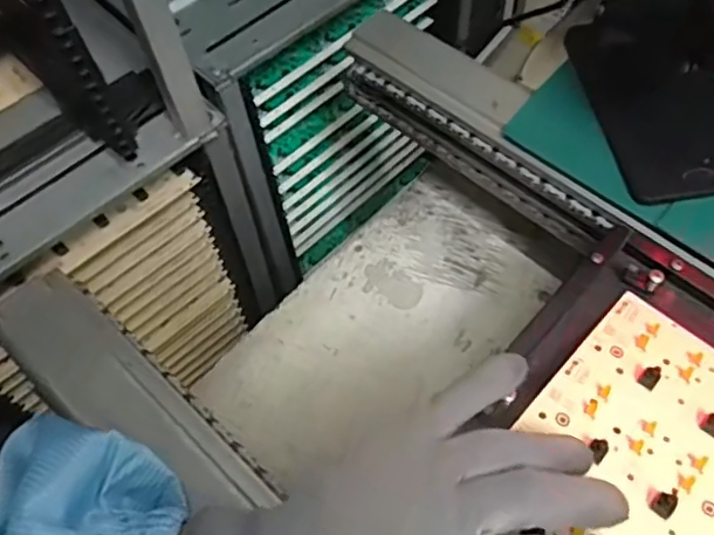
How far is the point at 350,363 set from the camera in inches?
18.56

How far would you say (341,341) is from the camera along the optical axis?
47.9 cm

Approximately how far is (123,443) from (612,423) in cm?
22.4

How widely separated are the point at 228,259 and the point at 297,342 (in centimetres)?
17.3

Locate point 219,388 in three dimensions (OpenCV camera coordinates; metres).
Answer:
(-0.094, 0.082, 0.464)

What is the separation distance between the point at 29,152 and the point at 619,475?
42.1cm

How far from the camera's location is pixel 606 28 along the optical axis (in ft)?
1.400

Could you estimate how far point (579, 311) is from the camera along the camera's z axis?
0.358 metres

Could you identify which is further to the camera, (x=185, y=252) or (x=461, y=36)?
(x=461, y=36)

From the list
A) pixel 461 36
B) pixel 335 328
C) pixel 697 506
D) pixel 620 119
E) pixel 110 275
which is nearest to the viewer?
pixel 697 506

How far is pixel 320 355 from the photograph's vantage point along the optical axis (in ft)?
1.562

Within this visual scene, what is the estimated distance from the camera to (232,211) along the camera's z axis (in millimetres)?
553

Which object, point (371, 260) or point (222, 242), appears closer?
point (371, 260)

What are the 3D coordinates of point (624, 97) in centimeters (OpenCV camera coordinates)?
(17.1, -10.8, 41.4)

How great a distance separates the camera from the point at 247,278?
648 mm

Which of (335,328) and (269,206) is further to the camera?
(269,206)

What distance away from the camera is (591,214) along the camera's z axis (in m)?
0.399

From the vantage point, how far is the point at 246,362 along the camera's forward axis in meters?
0.475

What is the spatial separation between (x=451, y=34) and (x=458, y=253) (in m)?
0.294

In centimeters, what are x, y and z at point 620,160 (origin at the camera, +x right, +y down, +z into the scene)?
(16.0, -6.4, 39.3)

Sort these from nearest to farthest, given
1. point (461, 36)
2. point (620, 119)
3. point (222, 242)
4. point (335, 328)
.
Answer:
1. point (620, 119)
2. point (335, 328)
3. point (222, 242)
4. point (461, 36)

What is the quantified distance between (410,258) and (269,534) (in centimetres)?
26.7

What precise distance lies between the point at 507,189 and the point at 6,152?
0.345 metres
